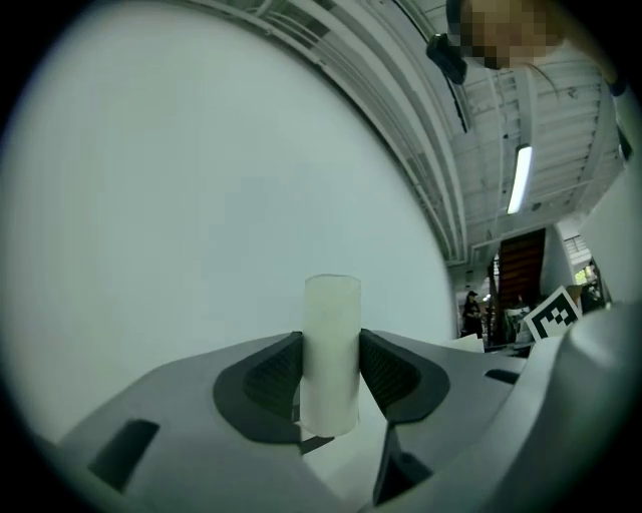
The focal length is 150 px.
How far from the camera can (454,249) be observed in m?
2.54

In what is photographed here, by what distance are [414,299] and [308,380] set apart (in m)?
0.83

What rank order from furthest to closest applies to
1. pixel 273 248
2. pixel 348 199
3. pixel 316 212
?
pixel 348 199 → pixel 316 212 → pixel 273 248

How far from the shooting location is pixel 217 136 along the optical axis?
0.711 feet

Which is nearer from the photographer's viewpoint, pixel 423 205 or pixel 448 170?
pixel 448 170

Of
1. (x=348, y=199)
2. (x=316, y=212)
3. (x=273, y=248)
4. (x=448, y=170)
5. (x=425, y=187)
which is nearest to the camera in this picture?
(x=273, y=248)

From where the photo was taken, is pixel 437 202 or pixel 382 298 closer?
pixel 382 298

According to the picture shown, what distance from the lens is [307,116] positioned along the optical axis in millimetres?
451

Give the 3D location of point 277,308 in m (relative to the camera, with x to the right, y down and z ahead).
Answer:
(-0.077, 0.087, 0.234)

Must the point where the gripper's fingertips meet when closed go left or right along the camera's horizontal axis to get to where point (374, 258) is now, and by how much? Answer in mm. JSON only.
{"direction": "right", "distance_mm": 164}

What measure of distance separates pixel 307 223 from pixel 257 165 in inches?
6.45

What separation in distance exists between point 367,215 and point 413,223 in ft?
2.62

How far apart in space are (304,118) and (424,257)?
1274 millimetres

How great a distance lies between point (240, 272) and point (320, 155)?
0.43 meters

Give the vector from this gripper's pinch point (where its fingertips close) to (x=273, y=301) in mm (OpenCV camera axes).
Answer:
(-91, 22, 123)

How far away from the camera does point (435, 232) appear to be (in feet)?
7.37

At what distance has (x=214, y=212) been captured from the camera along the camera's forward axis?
19.9cm

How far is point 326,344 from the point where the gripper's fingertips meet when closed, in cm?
1.7

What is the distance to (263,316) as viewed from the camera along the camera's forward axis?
0.704 feet

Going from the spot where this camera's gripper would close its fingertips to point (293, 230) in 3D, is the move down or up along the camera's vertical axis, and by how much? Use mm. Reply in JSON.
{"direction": "up", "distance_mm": 102}

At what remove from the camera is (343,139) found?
59.0cm

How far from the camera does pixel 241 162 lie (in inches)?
9.69

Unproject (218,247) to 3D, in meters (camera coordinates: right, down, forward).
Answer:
(-0.155, -0.010, 0.194)

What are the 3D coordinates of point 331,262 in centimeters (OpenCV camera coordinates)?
(1.7, 1.7, 35.1)

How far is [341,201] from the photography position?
0.44 metres

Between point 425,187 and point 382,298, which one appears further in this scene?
point 425,187

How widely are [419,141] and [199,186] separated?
63.48 inches
